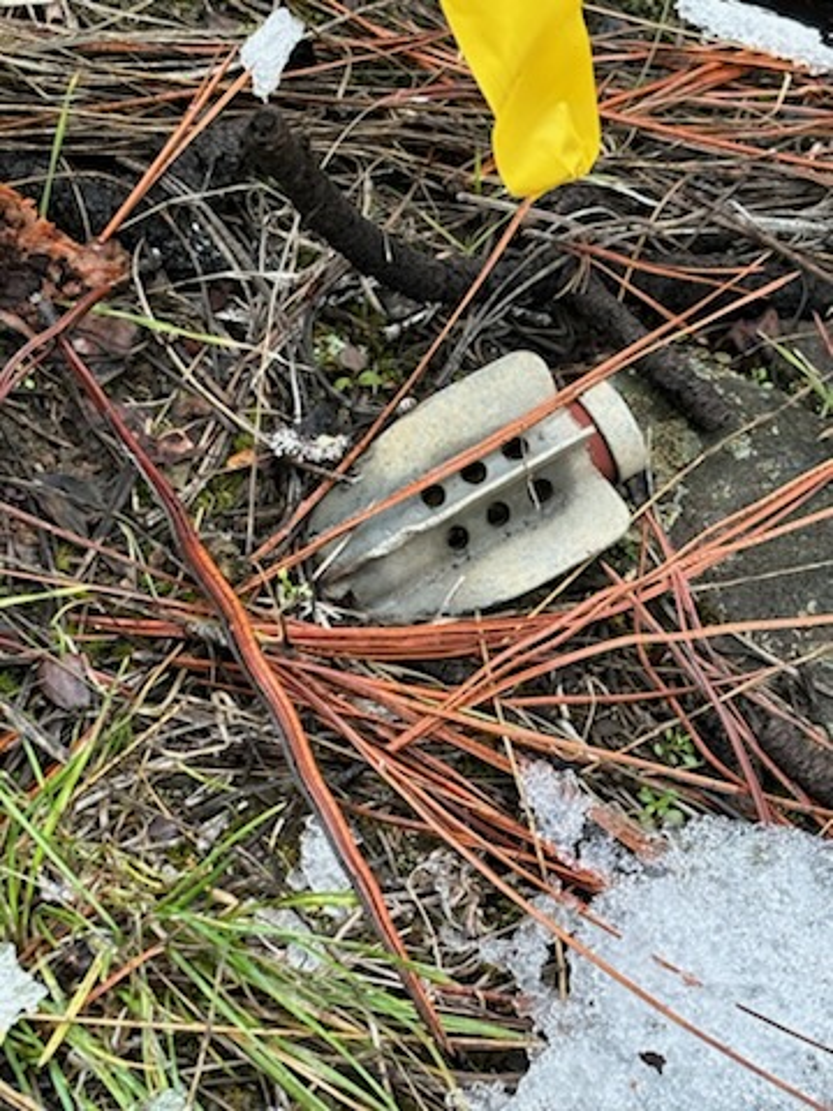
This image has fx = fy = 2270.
Any idea how wide the metal fin assembly is? (Unit: centimeters) Tell me briefly.
Best guess: 6.2 centimetres.
Estimate the actual length of the metal fin assembly. (Unit: centimeters) Tell me briefly.
My estimate is 10.2 centimetres.
What's the grasp width for the white ice fragment at (318, 864)? (Unit: centimeters) Tell me briefly.
About 1.4 centimetres across.
length the white ice fragment at (318, 864) please
(Unit: centimeters) Tell me briefly.
2.5 centimetres.
Quick one: depth of the white ice fragment at (318, 864)? (Unit: centimeters) Tell me briefly.
The white ice fragment at (318, 864) sits about 60.2 centimetres away.
